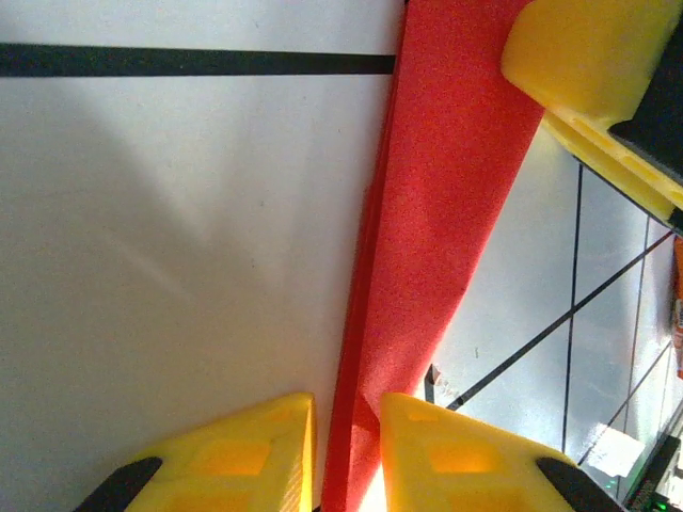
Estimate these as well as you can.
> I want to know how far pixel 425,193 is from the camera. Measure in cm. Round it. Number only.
10
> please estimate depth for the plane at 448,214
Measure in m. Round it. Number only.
0.10
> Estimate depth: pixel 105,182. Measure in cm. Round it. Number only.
6
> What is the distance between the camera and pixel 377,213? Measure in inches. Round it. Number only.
4
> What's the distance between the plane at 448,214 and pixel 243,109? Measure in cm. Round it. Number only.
6
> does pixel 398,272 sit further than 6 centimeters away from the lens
Yes.
